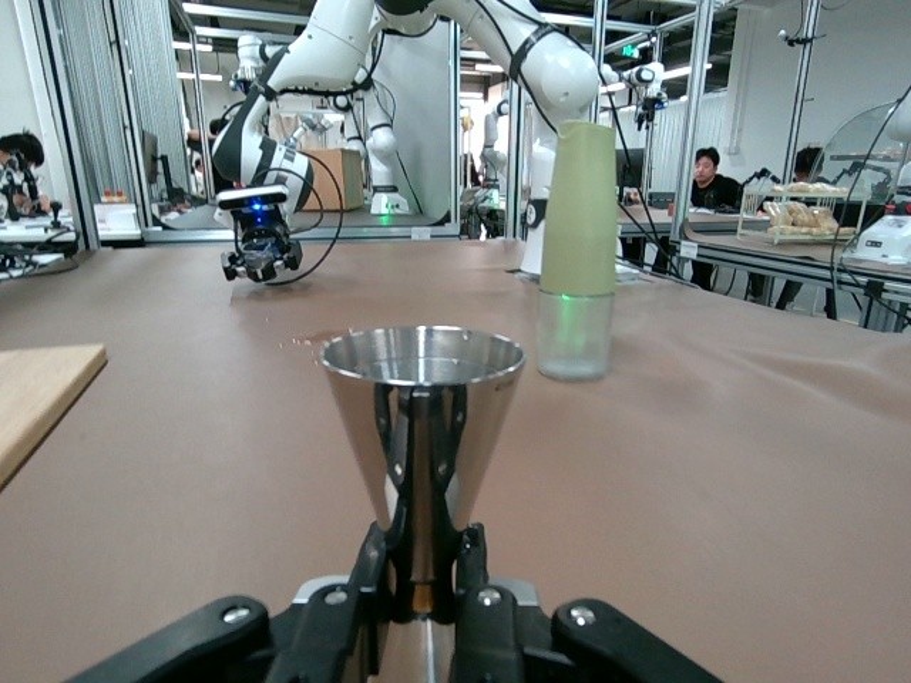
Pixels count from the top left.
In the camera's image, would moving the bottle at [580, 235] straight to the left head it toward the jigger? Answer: yes
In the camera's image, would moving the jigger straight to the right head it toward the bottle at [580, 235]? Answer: yes
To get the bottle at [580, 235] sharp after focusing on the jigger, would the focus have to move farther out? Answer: yes
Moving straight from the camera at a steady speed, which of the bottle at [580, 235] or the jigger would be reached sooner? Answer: the jigger
